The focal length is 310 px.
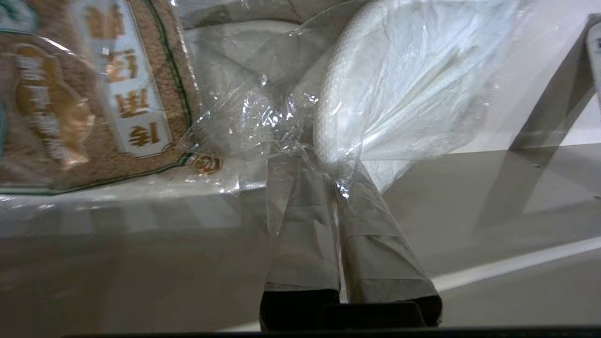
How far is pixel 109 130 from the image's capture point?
0.165 metres

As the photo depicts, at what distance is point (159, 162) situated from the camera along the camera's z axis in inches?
7.40

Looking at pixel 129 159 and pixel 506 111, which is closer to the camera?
pixel 129 159

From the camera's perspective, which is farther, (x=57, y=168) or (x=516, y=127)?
(x=516, y=127)

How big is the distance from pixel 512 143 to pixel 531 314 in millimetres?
276

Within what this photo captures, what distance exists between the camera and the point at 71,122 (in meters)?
0.160

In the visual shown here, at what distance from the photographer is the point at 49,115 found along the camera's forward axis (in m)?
0.157

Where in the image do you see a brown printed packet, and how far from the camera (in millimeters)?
[84,94], 153 millimeters

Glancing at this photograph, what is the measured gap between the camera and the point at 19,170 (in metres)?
0.168

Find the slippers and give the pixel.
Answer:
[398,94]

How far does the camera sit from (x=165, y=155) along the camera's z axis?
0.187 meters

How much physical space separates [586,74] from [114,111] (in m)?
0.489

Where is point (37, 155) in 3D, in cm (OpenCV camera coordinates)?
(-14.5, -1.0, 16.6)

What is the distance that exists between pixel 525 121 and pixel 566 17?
0.119 meters

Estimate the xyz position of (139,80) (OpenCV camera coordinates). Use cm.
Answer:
(-8.5, -4.9, 15.9)

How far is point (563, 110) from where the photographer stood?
38.7 cm

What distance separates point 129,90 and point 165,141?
35mm

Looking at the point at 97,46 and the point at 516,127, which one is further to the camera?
the point at 516,127

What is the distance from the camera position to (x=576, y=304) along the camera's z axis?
0.206 meters
